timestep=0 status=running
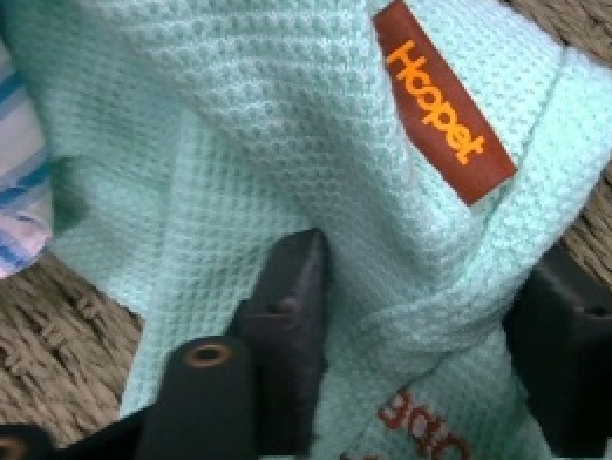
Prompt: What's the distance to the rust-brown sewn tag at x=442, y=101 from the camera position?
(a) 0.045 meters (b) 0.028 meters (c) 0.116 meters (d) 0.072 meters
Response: (d) 0.072 meters

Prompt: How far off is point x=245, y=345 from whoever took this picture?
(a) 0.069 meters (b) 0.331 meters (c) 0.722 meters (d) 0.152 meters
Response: (a) 0.069 meters

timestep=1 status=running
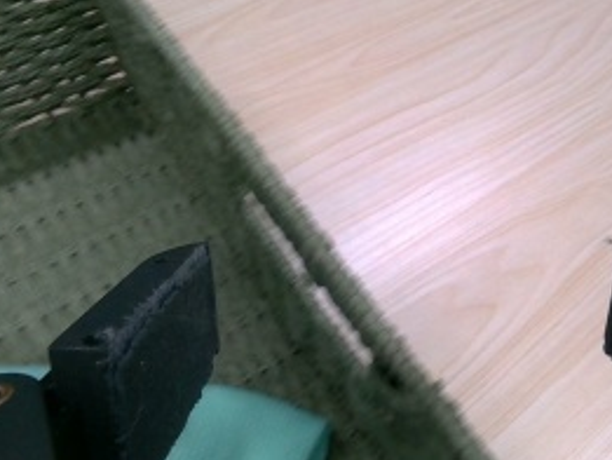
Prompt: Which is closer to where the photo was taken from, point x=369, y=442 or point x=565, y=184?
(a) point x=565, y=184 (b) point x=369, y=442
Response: (b) point x=369, y=442

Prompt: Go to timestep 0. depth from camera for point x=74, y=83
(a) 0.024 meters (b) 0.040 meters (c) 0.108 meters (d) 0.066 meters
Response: (c) 0.108 meters

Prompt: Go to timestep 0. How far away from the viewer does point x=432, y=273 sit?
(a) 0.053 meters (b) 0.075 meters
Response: (b) 0.075 meters

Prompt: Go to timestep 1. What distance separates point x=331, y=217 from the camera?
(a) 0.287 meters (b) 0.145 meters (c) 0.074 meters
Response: (a) 0.287 meters

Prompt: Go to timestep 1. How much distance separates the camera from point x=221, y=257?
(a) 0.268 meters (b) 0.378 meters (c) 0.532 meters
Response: (a) 0.268 meters

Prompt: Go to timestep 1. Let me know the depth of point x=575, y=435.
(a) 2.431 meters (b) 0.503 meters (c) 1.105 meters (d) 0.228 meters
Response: (d) 0.228 meters

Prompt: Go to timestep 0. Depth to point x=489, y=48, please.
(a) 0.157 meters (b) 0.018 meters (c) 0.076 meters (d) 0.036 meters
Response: (c) 0.076 meters

